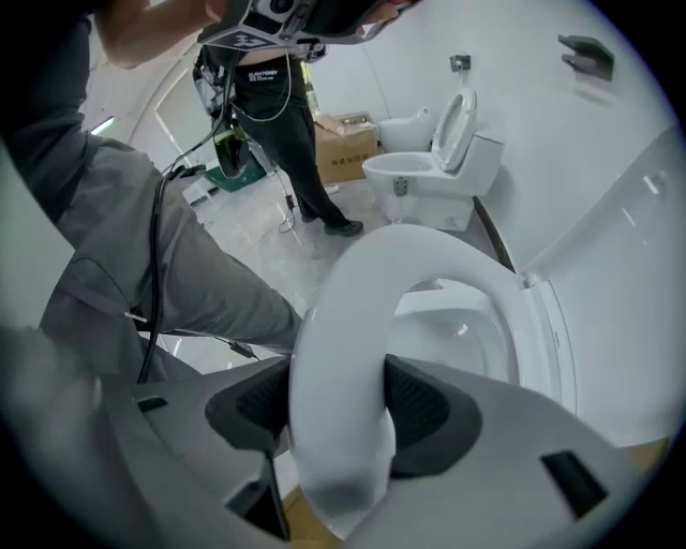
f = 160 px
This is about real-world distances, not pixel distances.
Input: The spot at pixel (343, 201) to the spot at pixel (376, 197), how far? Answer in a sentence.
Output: The vector from the spot at pixel (343, 201) to the spot at pixel (376, 197) has a length of 28 centimeters.
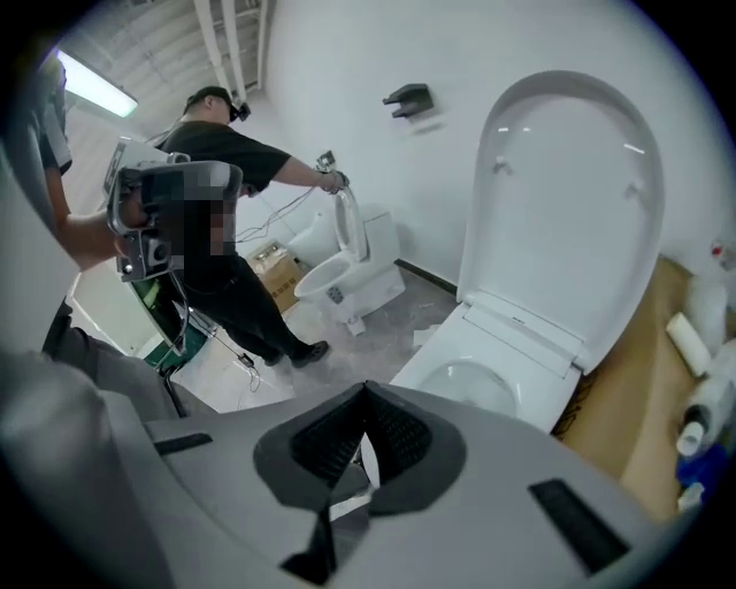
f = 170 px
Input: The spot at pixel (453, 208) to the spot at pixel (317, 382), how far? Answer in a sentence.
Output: The vector from the spot at pixel (453, 208) to the spot at pixel (317, 382) has a length of 118 centimeters.
